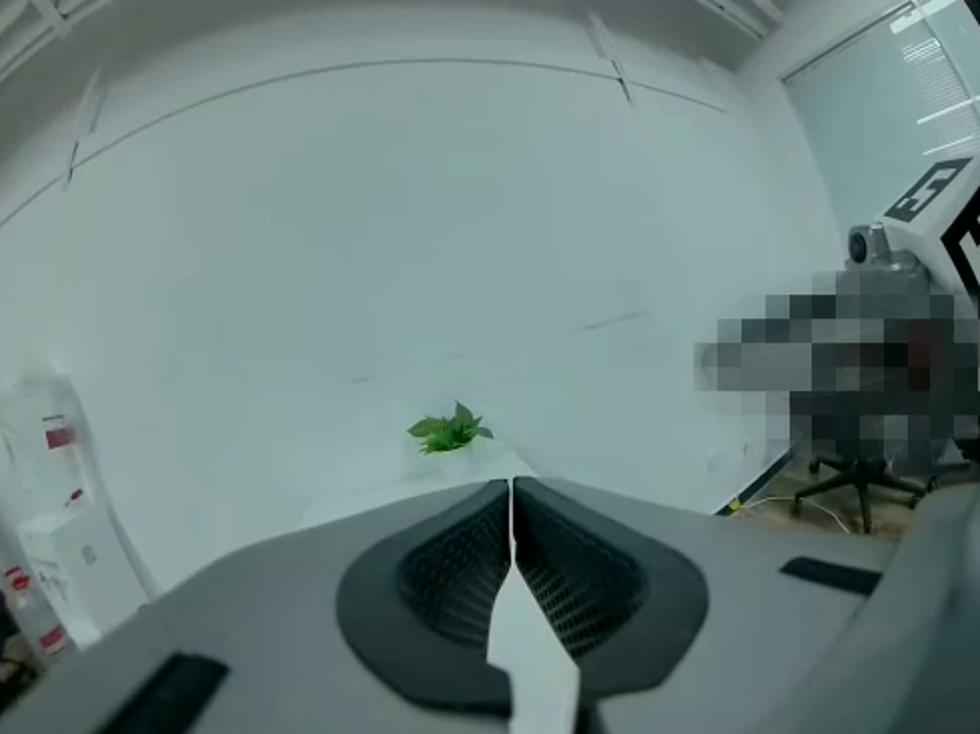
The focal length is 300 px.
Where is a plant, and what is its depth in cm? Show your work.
Location: (449, 430)
Endpoints: (420, 438), (481, 418)
Apparent size = √((481 - 420)² + (438 - 418)²) = 64 px
Real size ≈ 16.5 cm
Depth = focal length × real size / apparent size = 300 × 16.5 / 64 = 77.3 cm
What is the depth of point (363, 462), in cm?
77.4
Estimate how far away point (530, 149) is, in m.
0.95
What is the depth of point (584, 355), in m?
0.96
